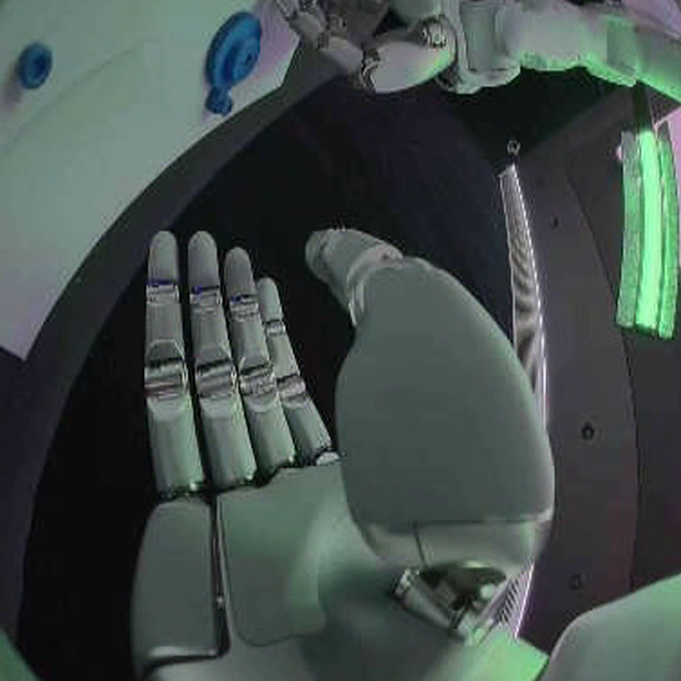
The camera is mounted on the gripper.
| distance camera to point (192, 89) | 0.13 metres |
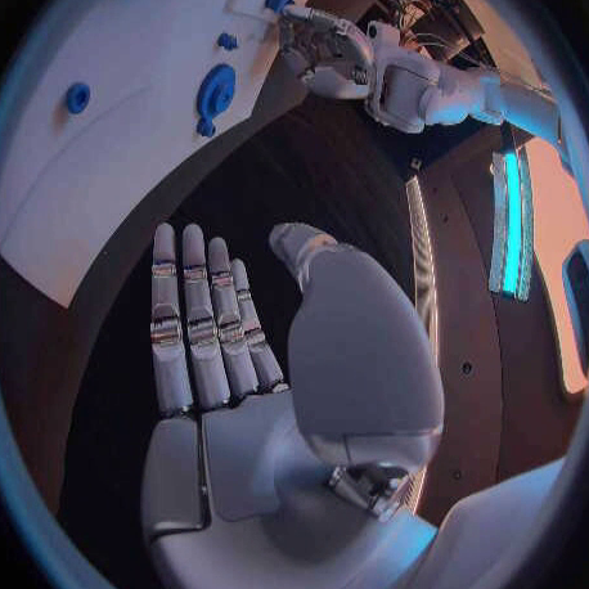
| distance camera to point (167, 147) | 0.13 metres |
